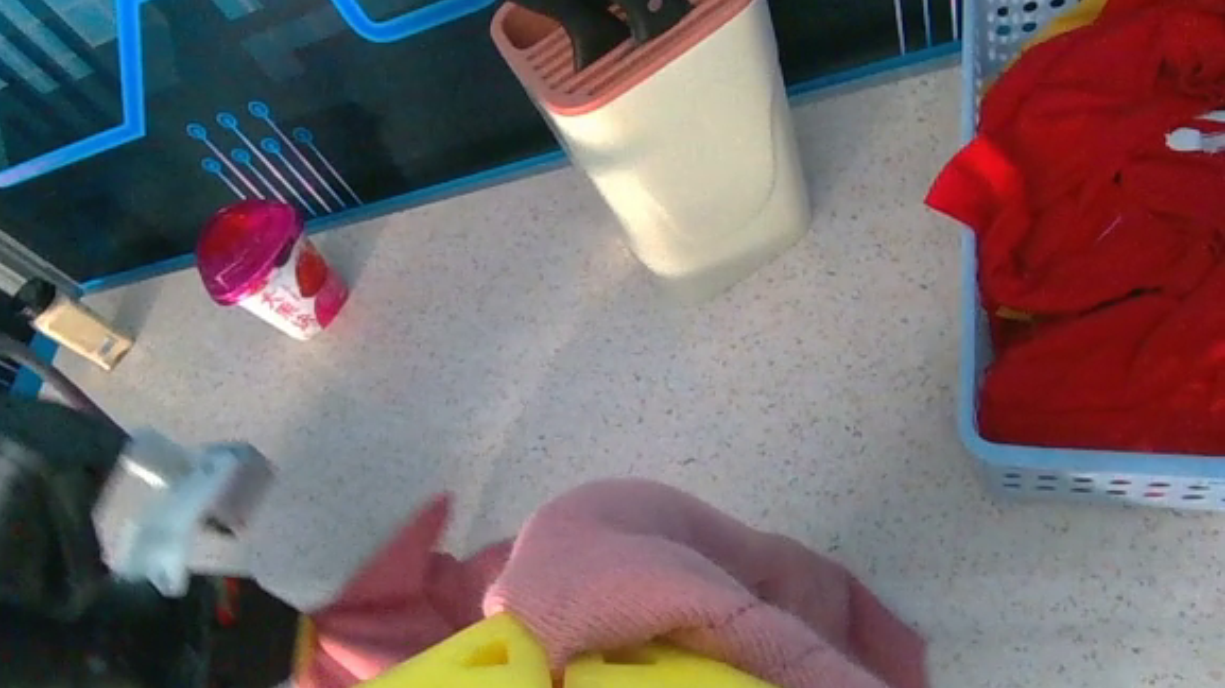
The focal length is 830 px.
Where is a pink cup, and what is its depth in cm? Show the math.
Pixel: (270, 266)
Opposite edges: (225, 209), (310, 336)
Size in pixels = sqrt((310 - 225)**2 + (336 - 209)**2) = 153 px
True size ~ 12.5 cm
Depth = focal length * true size / size in pixels = 830 * 12.5 / 153 = 67.8 cm
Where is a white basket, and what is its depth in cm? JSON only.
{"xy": [1077, 468], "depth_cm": 35.8}
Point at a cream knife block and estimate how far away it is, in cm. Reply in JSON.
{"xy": [684, 128], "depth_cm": 45.1}
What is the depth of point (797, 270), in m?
0.559
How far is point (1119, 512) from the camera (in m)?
0.408
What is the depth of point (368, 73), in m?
0.683
